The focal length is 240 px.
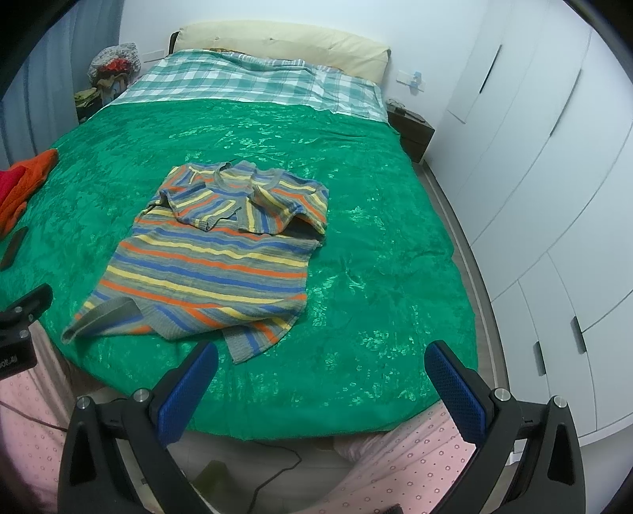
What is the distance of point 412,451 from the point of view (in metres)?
0.218

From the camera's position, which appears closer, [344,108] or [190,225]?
[190,225]

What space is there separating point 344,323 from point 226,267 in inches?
8.30

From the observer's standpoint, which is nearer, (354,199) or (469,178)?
(354,199)

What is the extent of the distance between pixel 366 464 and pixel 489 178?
1540mm

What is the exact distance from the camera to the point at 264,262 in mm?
407

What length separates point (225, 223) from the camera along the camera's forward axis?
1.424ft

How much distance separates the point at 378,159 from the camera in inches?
29.82

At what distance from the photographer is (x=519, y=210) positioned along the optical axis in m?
0.895

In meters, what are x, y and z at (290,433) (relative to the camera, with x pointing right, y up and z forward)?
(-0.039, -0.220, 0.278)

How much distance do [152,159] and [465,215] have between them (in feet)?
5.454

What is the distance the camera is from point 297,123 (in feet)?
2.754

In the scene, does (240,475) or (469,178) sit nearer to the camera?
(240,475)

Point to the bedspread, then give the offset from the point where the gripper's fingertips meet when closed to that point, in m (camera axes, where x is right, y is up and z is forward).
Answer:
(395, 276), offset (0.143, 0.027, 0.316)

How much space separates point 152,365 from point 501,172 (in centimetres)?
163.6

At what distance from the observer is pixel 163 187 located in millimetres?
465

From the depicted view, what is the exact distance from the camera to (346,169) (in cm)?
65.1

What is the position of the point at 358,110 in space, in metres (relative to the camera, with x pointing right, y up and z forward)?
(0.218, 0.908, 1.141)
